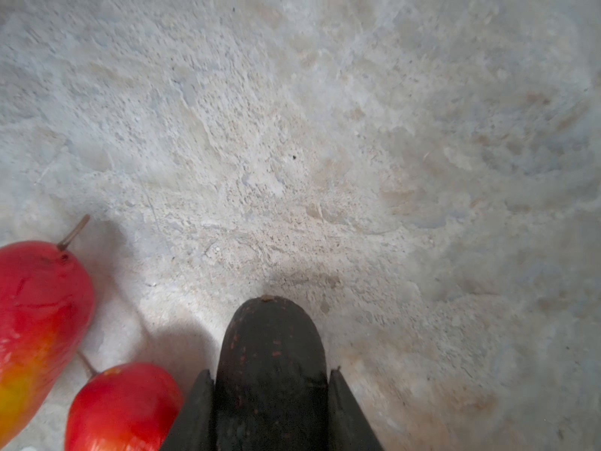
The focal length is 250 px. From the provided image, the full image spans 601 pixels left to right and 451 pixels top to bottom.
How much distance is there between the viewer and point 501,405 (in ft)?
0.452

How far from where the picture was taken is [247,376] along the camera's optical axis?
0.239 ft

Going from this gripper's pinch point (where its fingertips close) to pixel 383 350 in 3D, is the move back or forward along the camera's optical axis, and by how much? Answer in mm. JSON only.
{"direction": "forward", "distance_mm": 39}

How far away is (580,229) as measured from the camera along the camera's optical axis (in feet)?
0.465

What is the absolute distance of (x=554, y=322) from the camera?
0.460ft

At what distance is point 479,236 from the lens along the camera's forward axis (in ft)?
0.447

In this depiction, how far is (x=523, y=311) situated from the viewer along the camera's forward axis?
13.9 centimetres

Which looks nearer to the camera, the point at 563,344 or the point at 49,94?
the point at 49,94

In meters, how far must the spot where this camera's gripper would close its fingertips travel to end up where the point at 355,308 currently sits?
0.053

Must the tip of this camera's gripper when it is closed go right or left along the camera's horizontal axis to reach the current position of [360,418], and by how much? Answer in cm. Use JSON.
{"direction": "right", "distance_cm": 2.3}

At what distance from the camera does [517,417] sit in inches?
5.46

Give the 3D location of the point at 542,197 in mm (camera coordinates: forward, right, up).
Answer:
(140, 124, 13)

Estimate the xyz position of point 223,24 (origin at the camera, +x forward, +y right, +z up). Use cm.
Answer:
(12.4, -3.8, 9.1)

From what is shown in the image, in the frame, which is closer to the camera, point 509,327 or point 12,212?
point 12,212

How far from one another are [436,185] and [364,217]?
0.132 ft

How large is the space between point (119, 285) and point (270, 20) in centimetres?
14.2

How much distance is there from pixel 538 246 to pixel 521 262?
0.038 feet

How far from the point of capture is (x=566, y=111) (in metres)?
0.141

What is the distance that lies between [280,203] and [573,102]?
158 millimetres

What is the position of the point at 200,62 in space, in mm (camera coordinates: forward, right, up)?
(123, -49, 74)

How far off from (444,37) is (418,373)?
160 millimetres

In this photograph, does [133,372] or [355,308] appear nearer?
[133,372]

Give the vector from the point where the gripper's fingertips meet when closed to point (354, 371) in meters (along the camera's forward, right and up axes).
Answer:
(0.038, 0.034, -0.016)

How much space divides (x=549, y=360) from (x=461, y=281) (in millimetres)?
63

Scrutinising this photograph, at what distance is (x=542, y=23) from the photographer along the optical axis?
0.140 meters
